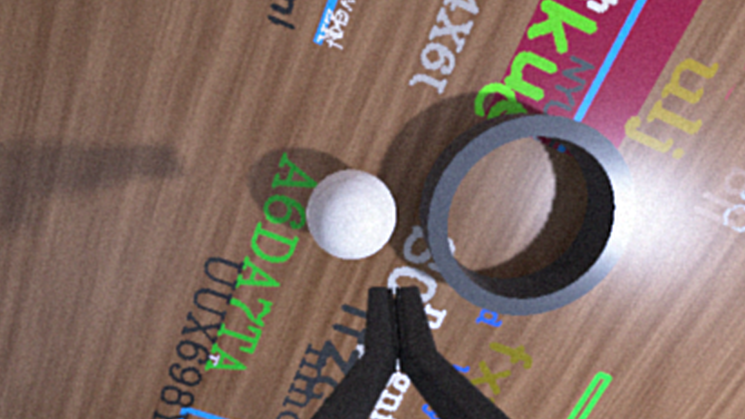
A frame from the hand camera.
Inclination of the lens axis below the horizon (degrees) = 75
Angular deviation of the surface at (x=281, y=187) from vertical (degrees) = 90
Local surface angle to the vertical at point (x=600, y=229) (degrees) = 0
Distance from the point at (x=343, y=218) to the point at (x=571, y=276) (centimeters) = 12
